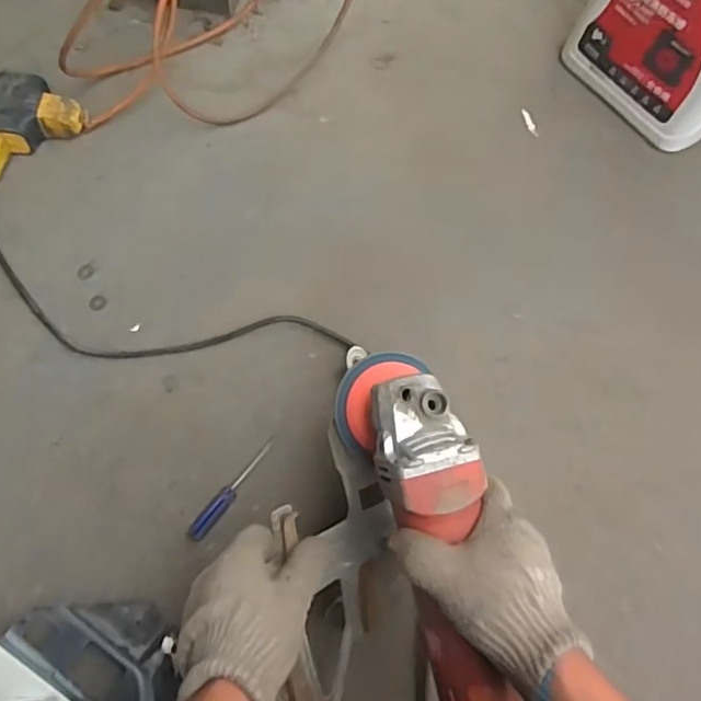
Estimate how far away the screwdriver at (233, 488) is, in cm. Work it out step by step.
Edge pixels: (272, 442), (188, 539)
Real size across the line of sight ≈ 12.1 cm
Apparent size = √((272 - 188)² + (539 - 442)²) = 128 px
Focal length ≈ 640 px
Depth = focal length · real size / apparent size = 640 · 12.1 / 128 = 60.5 cm
